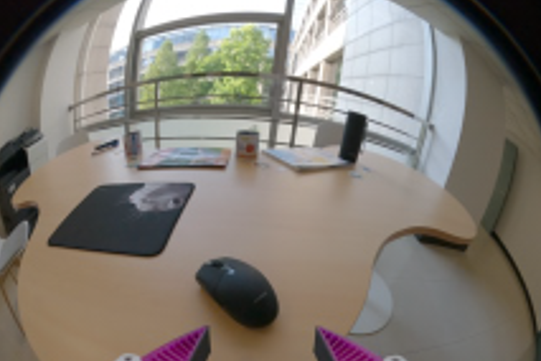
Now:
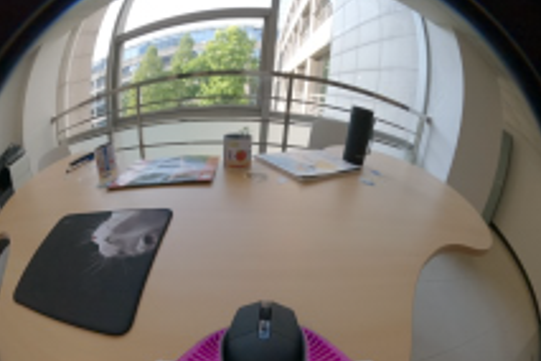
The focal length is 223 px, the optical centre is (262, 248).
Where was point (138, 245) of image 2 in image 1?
[169, 204]
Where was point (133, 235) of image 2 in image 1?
[164, 198]
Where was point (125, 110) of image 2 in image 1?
[143, 103]
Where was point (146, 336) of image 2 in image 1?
[173, 256]
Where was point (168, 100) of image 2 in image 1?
[182, 96]
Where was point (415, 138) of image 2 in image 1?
[417, 143]
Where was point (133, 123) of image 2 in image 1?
[150, 116]
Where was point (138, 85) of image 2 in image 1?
[155, 80]
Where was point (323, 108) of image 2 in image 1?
[334, 112]
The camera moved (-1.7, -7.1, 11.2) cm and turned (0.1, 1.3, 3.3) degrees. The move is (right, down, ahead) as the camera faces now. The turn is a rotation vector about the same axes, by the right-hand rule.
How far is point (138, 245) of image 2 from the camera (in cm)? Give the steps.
Same point in image 1: (169, 204)
Lens distortion: too large to triangulate
Depth by eye ≈ 29.4 cm
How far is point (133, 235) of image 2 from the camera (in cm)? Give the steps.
Same point in image 1: (164, 198)
Lens distortion: too large to triangulate
Depth by eye ≈ 31.1 cm
